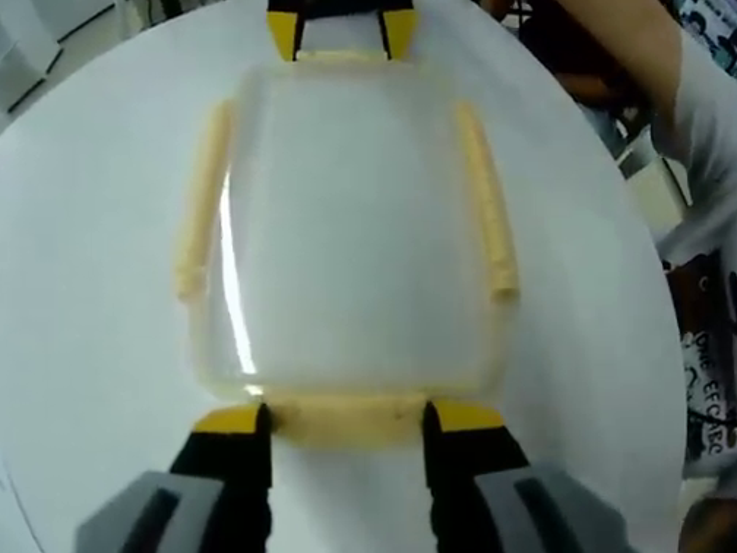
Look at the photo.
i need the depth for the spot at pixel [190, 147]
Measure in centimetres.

15.2 cm

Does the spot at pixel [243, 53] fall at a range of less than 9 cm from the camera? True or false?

false

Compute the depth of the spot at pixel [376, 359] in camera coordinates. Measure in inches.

5.0 in

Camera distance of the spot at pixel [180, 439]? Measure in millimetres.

110 mm

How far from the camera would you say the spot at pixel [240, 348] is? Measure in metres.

0.124 m

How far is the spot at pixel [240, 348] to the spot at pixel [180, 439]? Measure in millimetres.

57 mm

